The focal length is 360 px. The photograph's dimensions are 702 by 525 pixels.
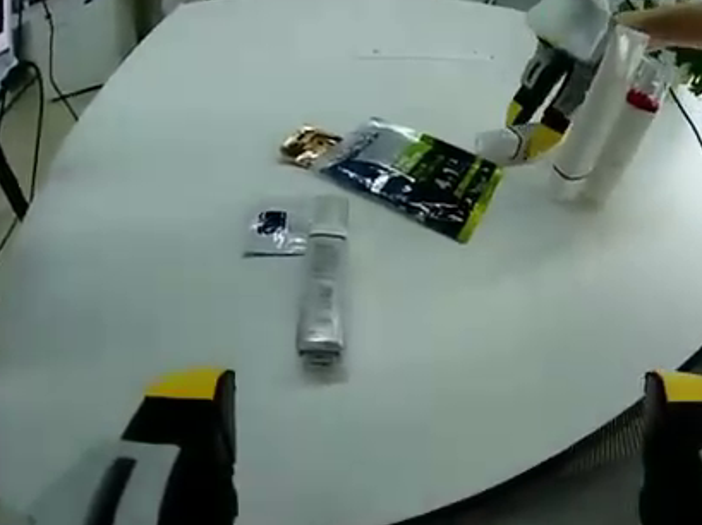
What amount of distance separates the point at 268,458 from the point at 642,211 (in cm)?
44.1

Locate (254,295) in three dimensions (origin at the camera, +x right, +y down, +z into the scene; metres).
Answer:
(-0.069, 0.025, 0.253)

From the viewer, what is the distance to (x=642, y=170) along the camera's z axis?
1.215ft

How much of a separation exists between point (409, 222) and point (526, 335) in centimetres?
13.2

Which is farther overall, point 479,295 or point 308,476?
point 479,295

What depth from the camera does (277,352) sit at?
0.228 meters

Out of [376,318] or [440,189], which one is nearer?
[376,318]

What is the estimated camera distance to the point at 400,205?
306 millimetres

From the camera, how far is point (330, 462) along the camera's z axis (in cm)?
18.6

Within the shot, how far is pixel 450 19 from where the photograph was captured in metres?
0.733

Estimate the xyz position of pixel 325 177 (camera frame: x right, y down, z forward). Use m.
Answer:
(-0.025, -0.078, 0.331)

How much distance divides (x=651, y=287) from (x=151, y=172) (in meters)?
0.508

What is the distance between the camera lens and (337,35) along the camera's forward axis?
23.20 inches

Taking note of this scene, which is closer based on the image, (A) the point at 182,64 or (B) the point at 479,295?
(B) the point at 479,295

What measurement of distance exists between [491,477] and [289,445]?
0.118 metres

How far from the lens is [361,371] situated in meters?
0.221

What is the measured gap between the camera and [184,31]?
625 mm
